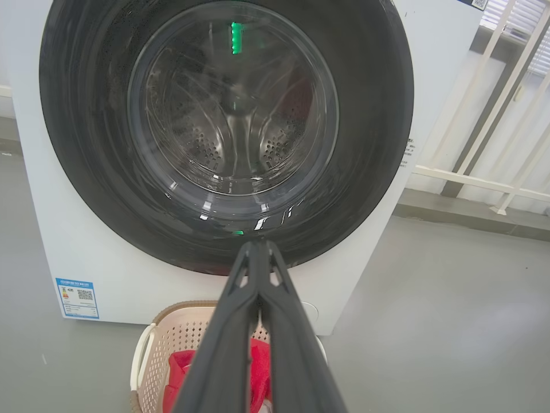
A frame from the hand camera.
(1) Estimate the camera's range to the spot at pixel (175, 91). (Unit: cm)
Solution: Somewhere near 42.0 cm.
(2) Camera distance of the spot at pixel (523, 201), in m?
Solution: Maybe 1.704 m.
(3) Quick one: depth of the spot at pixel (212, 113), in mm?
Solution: About 442 mm.
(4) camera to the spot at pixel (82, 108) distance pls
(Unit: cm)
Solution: It's roughly 36.9 cm from the lens.
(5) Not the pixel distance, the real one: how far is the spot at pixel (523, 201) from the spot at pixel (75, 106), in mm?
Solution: Somewhere around 2249 mm.
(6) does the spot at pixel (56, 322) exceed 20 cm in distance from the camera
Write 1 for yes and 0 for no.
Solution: 1
